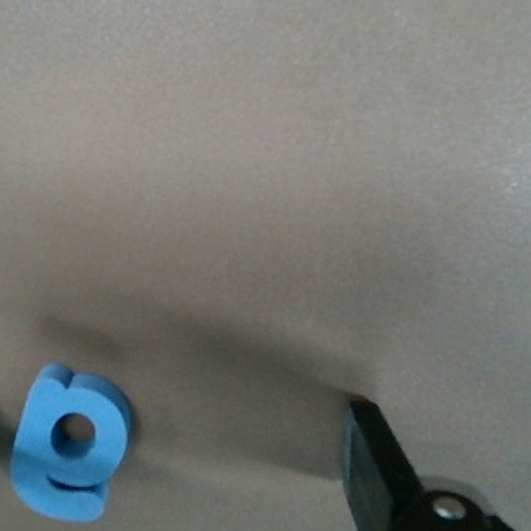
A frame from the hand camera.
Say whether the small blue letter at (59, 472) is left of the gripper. Yes
